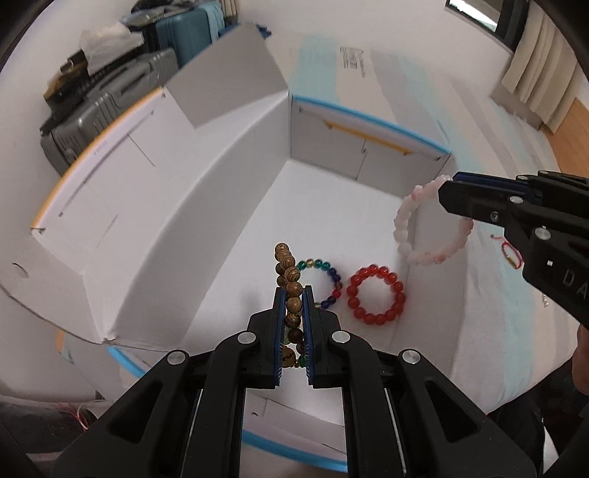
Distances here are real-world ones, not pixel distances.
Work out how far point (401, 418) is from point (134, 112).
Answer:
About 46.5 cm
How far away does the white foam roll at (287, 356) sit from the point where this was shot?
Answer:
No white foam roll in view
Locate an open white box and estimate the distance from the camera (cm).
Answer:
(206, 206), 19.5 cm
